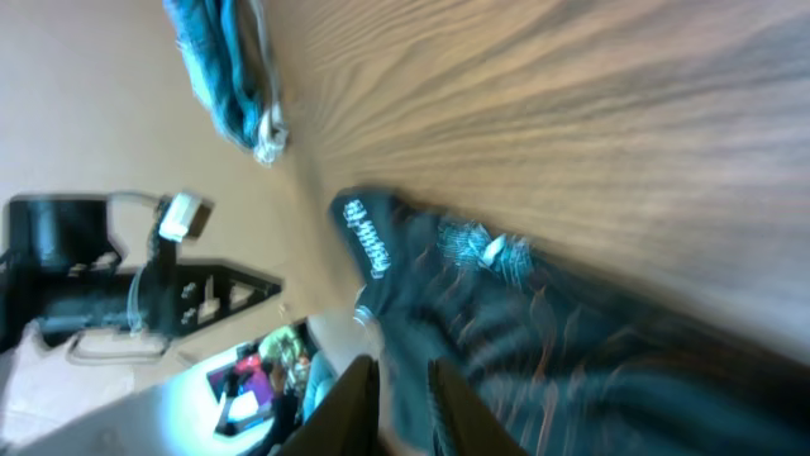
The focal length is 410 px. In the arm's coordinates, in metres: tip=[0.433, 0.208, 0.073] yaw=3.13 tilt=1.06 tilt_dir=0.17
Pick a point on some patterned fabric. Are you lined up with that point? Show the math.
Patterned fabric: at (603, 378)
Going straight down, the gripper lands at: (628, 266)
Error right in the image ≈ 0.009 m (as if seen from straight overhead; perspective puts the point's pixel left of the landing spot)
Error up in the image ≈ -0.039 m
Image right, in the arm's axes = (cos(yaw), sin(yaw)) = (cos(3.13), sin(3.13)) = (-1.000, 0.012)
Image up, in the arm's axes = (-sin(yaw), cos(yaw)) = (-0.012, -1.000)
Move = error right * image right + error up * image up = 0.009 * (-1.000, 0.012) + (-0.039) * (-0.012, -1.000) = (-0.009, 0.039) m
Goal = tip + move = (0.433, 0.208) + (-0.009, 0.039) = (0.424, 0.247) m
Distance to move = sqrt((-0.009)^2 + 0.039^2) = 0.040 m
Lined up (within 0.02 m)? 0.040 >= 0.02, so no
